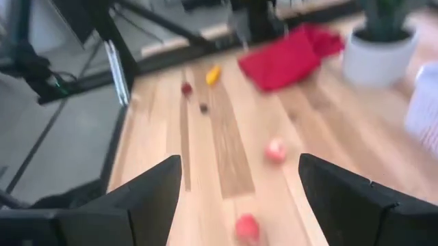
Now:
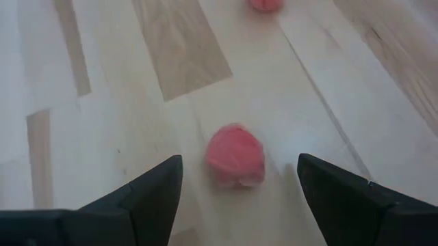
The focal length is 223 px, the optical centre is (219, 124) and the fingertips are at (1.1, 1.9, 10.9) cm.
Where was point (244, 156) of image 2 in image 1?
[250, 228]
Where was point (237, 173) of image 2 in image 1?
[247, 235]
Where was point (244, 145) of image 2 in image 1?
[251, 223]
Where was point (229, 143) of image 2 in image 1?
[245, 221]
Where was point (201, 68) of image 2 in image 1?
[241, 185]
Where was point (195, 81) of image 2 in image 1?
[237, 191]
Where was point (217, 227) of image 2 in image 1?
out of view
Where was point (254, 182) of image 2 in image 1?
[255, 241]
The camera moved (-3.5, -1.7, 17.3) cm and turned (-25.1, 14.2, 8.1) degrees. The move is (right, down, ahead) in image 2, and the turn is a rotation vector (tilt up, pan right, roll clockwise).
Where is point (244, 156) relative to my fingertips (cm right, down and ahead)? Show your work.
Same point in image 1: (250, 228)
Lens distortion: small
Corrected for the turn = (250, 228) rotated by (25.1, -14.2, -8.1) degrees = (200, 122)
Parallax in x = 200 − 244 = -44 px
Pixels from centre = 200 − 219 = -19 px
Depth = (focal length × move right − pixels from centre × move ahead) / parallax = (223 × (-3.5) − (-19) × 17.3) / (-44) = (-780.5 − (-328.7)) / (-44) = -451.8 / (-44) = 10.3 cm
Right of the camera = (x − centre x) × depth / focal length = (244 − 219) × 10.3 / 223 = 1.2 cm
Down from the camera = (y − centre y) × depth / focal length = (156 − 124) × 10.3 / 223 = 1.5 cm
From the fingertips = (right, down, depth) − fingertips = (1.2, 1.5, 10.3) − (1.1, 1.9, 10.9) = (0.1, -0.4, -0.6) cm
Between the fingers? yes
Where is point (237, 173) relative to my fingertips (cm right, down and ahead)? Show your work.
Same point in image 1: (247, 235)
Lens distortion: small
Corrected for the turn = (247, 235) rotated by (25.1, -14.2, -8.1) degrees = (198, 128)
Parallax in y = 128 − 173 = -45 px
Pixels from centre = 128 − 124 = 4 px
Depth = (focal length × move down − pixels from centre × move ahead) / parallax = (223 × (-1.7) − 4 × 17.3) / (-45) = (-379.1 − 69.2) / (-45) = -448.3 / (-45) = 10.0 cm
Right of the camera = (x − centre x) × depth / focal length = (237 − 219) × 10.0 / 223 = 0.8 cm
Down from the camera = (y − centre y) × depth / focal length = (173 − 124) × 10.0 / 223 = 2.2 cm
From the fingertips = (right, down, depth) − fingertips = (0.8, 2.2, 10.0) − (1.1, 1.9, 10.9) = (-0.3, 0.3, -0.9) cm
Between the fingers? yes
